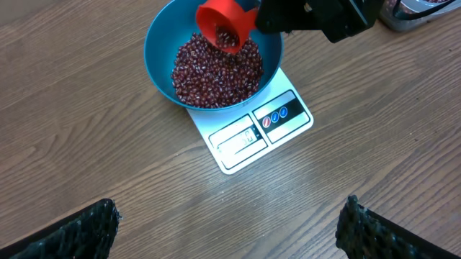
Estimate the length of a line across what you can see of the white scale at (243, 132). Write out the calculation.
Actual size ≈ 15.1 cm
Edge pixels: (207, 143), (297, 92)
Size in pixels = sqrt((297 - 207)^2 + (143 - 92)^2) = 103 px
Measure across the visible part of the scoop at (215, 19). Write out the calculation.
Actual size ≈ 6.5 cm
Edge pixels: (196, 12), (249, 33)
Size in pixels = sqrt((249 - 196)^2 + (33 - 12)^2) = 57 px
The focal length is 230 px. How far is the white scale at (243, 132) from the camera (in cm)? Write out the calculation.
Depth = focal length * actual size / size in pixels = 230 * 15.1 / 103 = 33.7 cm
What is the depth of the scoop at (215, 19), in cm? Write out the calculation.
Depth = focal length * actual size / size in pixels = 230 * 6.5 / 57 = 26.2 cm
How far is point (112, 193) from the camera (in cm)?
34.4
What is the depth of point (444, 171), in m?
0.32
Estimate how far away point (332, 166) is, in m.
0.33
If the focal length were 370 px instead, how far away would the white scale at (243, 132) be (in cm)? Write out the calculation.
Depth = focal length * actual size / size in pixels = 370 * 15.1 / 103 = 54.2 cm
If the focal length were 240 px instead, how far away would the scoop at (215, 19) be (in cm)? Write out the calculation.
Depth = focal length * actual size / size in pixels = 240 * 6.5 / 57 = 27.4 cm
